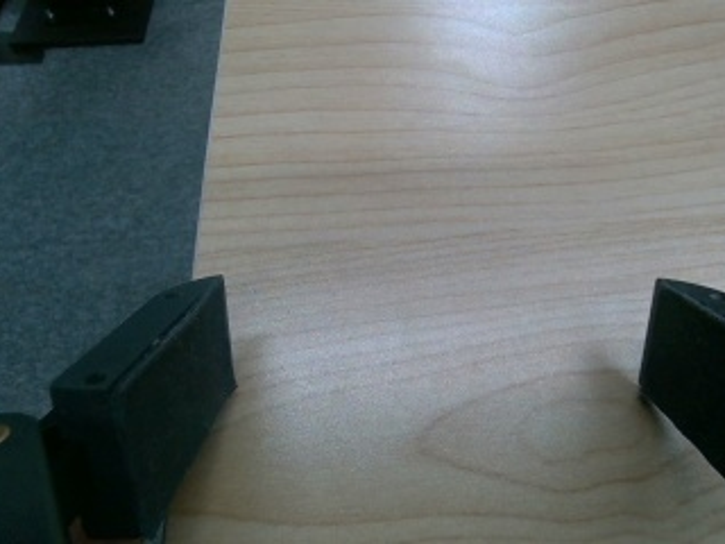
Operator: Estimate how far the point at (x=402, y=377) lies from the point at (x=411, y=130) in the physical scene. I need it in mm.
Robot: ~69 millimetres
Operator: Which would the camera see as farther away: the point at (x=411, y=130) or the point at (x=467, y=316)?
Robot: the point at (x=411, y=130)
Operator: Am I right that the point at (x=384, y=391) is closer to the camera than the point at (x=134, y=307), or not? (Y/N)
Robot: Y
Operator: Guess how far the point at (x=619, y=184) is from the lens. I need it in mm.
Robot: ~122 millimetres
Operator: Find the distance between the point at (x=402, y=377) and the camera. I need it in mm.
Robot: ~100 millimetres
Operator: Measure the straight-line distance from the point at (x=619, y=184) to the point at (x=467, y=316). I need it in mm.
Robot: ~56 millimetres
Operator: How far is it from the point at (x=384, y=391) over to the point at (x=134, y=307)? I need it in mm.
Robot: ~841 millimetres
